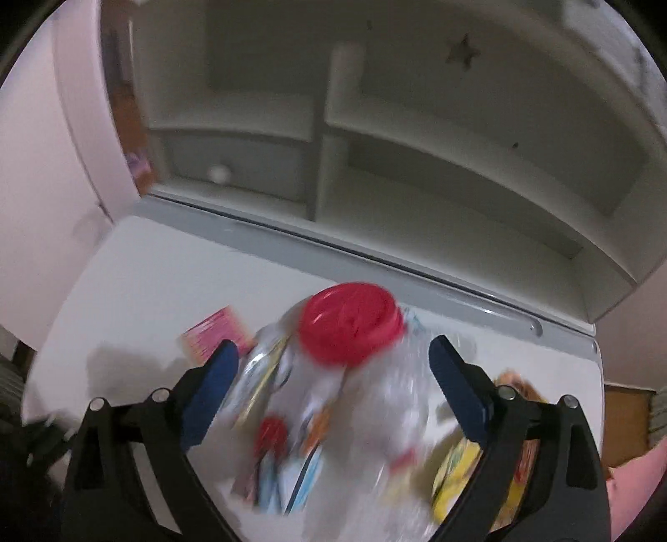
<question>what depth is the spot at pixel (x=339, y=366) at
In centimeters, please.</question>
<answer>Around 19.1 centimeters.</answer>
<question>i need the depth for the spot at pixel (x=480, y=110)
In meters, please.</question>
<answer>Around 0.236 meters.</answer>
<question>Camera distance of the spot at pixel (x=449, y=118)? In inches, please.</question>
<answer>Around 10.3 inches.</answer>
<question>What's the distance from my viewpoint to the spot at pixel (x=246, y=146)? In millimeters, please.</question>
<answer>Around 246 millimeters.</answer>
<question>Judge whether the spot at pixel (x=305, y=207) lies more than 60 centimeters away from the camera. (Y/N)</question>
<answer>N.</answer>
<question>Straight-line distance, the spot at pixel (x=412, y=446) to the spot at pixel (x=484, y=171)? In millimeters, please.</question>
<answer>Around 256 millimeters.</answer>
